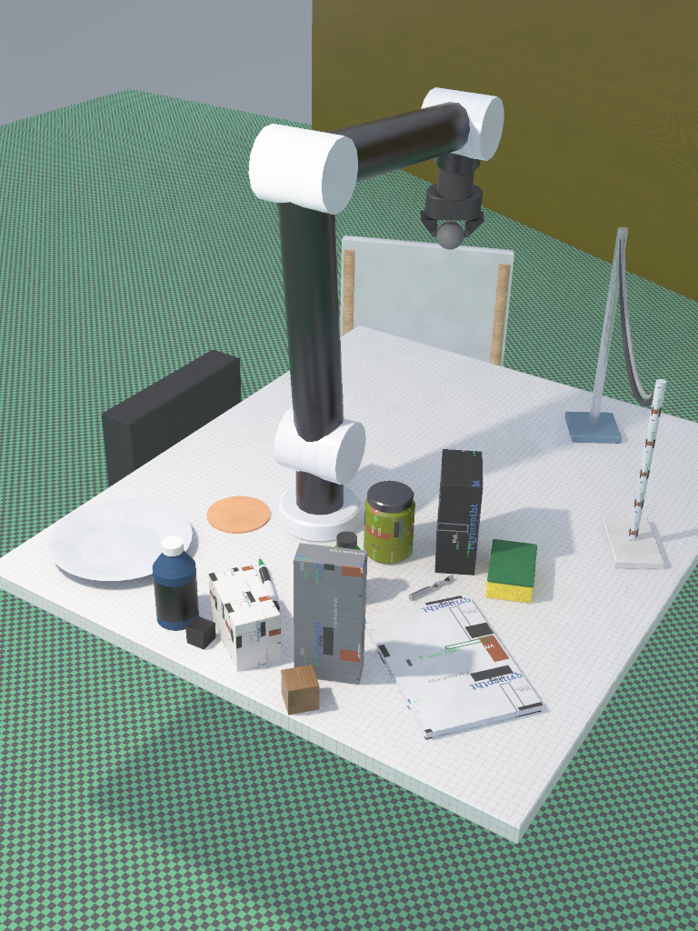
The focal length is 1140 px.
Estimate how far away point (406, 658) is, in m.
1.572
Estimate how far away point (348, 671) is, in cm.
153.3
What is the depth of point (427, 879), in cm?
220.7
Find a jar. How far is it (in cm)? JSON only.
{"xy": [389, 522], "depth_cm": 172.8}
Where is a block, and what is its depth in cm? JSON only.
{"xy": [201, 633], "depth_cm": 158.3}
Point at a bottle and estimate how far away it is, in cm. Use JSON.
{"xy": [174, 585], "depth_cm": 158.9}
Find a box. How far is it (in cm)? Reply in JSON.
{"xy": [459, 512], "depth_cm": 169.6}
